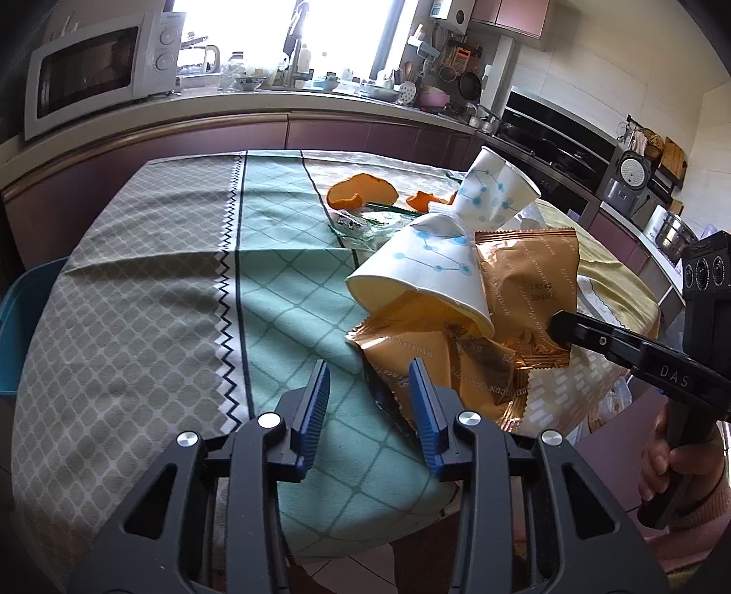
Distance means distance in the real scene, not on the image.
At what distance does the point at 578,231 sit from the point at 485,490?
2.369ft

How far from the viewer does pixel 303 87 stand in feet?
3.296

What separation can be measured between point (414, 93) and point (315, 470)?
203.7 centimetres

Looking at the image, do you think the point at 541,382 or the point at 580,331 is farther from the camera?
the point at 541,382

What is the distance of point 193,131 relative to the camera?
43.1 centimetres

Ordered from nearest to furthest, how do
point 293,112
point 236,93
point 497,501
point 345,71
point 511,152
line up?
point 497,501, point 236,93, point 293,112, point 345,71, point 511,152

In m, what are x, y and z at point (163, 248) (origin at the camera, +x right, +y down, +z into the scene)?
(-0.158, -0.036, 0.171)

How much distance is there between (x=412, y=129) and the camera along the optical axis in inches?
40.82

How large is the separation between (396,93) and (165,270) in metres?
1.616

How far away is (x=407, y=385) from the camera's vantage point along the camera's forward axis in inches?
5.09

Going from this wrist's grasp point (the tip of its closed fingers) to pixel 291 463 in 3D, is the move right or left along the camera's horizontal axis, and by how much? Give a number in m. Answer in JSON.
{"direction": "left", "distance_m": 0.021}

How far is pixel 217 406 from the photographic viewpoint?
0.108 metres

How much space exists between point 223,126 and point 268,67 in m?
0.655

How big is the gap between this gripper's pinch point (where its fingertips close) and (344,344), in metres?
0.027

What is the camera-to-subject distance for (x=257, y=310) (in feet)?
0.501

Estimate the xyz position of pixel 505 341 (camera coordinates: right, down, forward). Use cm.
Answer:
(8.2, 2.8, 15.6)

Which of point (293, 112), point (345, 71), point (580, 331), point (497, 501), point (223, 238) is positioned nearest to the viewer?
point (497, 501)

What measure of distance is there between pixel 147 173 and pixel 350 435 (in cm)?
39.0

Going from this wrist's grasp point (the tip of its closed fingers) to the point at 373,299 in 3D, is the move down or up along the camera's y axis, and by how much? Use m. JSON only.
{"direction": "up", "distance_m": 0.032}

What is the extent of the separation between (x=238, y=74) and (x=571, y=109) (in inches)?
84.73

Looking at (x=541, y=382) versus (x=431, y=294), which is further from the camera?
(x=541, y=382)

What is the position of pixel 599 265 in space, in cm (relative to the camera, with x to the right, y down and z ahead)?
(45.0, -5.9, 41.1)

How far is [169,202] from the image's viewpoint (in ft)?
0.716

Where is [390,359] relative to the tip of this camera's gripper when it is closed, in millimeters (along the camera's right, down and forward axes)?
(11, -3, 6)

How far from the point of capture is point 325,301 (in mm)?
176

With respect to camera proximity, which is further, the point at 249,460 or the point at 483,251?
the point at 483,251

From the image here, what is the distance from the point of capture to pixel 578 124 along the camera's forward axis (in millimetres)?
1304
